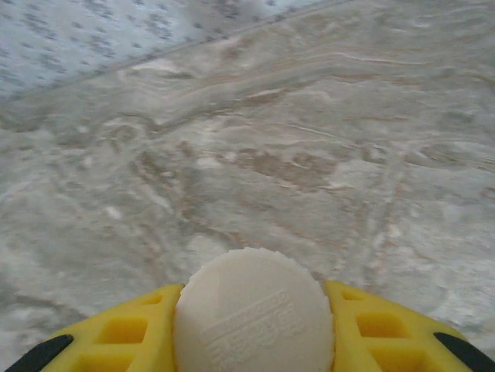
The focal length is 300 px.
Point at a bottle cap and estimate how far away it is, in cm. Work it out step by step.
Pixel: (253, 313)
Edges: (175, 310), (329, 310)
Apparent size = 329 - 175 = 154 px
Real size: about 3.8 cm
Distance from the camera = focal length * real size / apparent size = 300 * 3.8 / 154 = 7.4 cm
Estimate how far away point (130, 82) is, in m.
0.497
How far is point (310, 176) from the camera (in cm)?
33.3
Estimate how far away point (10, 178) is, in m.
0.536
